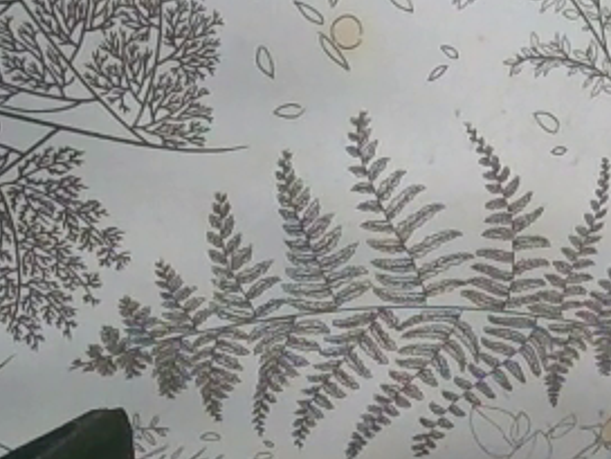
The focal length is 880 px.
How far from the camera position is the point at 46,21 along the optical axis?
18.4 cm

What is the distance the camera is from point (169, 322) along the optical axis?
0.22m

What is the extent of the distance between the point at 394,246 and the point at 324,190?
2.5cm

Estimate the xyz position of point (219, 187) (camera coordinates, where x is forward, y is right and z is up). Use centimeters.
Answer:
(20.6, -1.9, 0.9)

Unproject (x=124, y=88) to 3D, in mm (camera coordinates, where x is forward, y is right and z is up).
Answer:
(193, -37, 29)

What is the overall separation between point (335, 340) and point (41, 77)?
95mm

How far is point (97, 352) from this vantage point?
213 mm

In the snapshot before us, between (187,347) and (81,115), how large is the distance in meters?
0.06

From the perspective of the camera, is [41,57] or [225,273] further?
[225,273]

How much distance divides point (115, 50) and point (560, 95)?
0.11m

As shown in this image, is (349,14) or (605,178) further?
(605,178)

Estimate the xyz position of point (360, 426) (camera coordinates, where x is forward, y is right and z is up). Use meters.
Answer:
(0.244, 0.015, -0.055)

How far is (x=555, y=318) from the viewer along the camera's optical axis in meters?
0.25

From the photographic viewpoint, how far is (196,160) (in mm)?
203

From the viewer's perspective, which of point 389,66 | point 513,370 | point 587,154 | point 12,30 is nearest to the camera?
point 12,30

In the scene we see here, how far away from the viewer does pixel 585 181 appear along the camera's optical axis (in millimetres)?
234

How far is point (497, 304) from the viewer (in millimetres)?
241

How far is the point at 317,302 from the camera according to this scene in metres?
0.23

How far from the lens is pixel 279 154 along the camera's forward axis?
207 millimetres

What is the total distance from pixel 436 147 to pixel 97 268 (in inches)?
3.35

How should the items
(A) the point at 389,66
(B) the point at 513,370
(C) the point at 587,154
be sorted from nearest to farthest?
(A) the point at 389,66 < (C) the point at 587,154 < (B) the point at 513,370

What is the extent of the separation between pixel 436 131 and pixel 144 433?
0.10m
